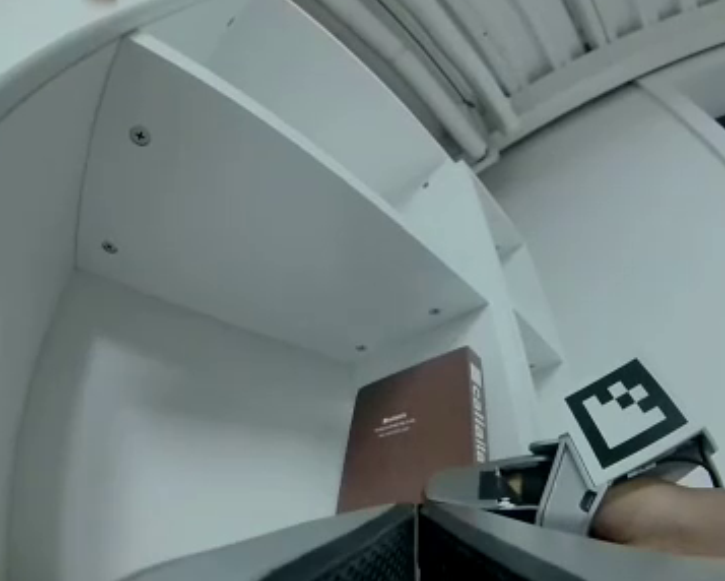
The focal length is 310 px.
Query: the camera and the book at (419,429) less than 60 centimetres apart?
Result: yep
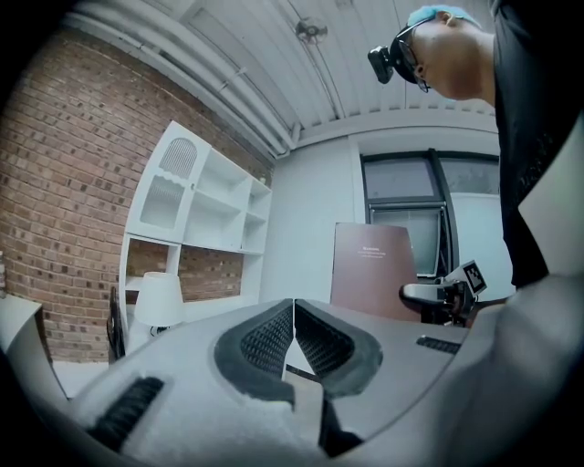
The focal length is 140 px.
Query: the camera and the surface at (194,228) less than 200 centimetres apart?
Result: yep
